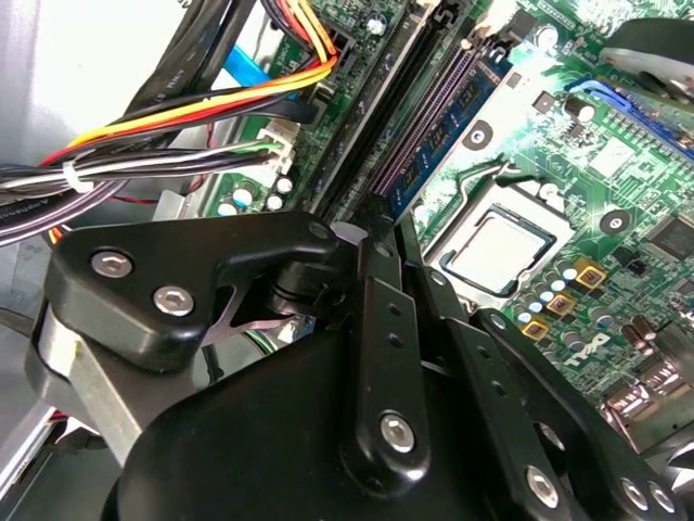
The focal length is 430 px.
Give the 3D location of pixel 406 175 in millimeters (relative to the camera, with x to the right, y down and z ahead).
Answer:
(23, -32, 167)

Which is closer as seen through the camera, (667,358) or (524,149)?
(524,149)

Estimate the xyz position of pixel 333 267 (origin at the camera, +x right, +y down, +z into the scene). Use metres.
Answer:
(-0.003, 0.003, 0.115)

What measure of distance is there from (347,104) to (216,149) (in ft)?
0.184

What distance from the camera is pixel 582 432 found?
94 mm

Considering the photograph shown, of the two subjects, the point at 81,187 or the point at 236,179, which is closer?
the point at 81,187

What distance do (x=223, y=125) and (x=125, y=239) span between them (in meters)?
0.098

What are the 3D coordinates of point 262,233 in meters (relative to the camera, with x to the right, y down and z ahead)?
(-0.020, -0.006, 0.104)

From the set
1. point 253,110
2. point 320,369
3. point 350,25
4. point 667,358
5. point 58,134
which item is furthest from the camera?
point 667,358

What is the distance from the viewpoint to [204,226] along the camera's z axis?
3.77 inches

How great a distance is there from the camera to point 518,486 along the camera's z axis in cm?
6.6

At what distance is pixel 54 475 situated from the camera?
0.659 ft

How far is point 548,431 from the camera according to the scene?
0.099 metres

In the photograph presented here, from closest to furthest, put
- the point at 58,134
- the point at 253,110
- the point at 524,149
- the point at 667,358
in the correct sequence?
the point at 253,110 → the point at 524,149 → the point at 58,134 → the point at 667,358

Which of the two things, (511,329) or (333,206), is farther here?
(333,206)

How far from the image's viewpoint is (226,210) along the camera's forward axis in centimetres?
18.0

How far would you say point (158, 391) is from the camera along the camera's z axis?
7.1 centimetres

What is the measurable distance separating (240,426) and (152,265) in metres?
0.035

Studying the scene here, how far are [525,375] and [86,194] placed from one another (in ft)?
0.447

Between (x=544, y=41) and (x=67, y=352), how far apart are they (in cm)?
16.5

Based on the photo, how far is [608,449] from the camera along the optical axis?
9.0 centimetres

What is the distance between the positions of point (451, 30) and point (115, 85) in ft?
0.445

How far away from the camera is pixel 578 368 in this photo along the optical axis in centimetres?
23.3
